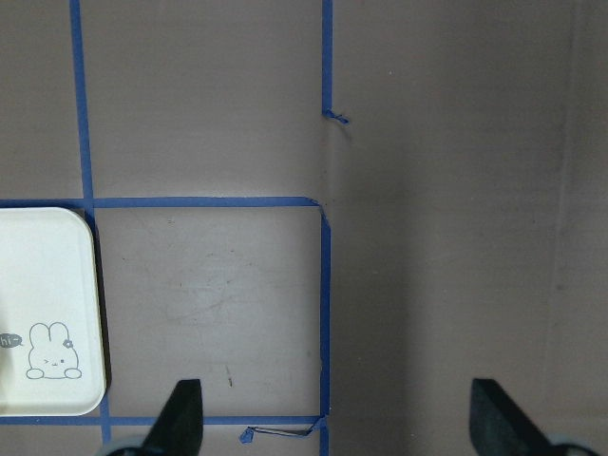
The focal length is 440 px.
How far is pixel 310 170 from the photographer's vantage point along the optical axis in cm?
44.2

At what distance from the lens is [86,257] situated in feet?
1.48

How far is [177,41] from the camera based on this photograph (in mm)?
422

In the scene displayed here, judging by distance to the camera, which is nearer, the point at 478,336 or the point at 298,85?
the point at 298,85

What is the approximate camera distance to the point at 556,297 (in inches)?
18.26

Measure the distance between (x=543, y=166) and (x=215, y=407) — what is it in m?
0.43

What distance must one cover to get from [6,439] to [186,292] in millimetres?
270

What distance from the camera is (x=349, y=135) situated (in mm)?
436

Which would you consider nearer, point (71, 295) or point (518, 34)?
point (518, 34)

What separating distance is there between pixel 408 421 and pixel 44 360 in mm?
401

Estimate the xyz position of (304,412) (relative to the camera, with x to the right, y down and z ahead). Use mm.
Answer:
(-2, 201, 483)

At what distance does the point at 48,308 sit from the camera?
462 millimetres

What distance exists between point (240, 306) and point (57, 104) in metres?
0.27

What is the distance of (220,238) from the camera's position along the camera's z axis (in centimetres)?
45.3

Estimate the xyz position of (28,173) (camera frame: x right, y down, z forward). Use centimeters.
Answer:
(-28.0, -5.7, 44.2)

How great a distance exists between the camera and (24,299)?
46.1 cm
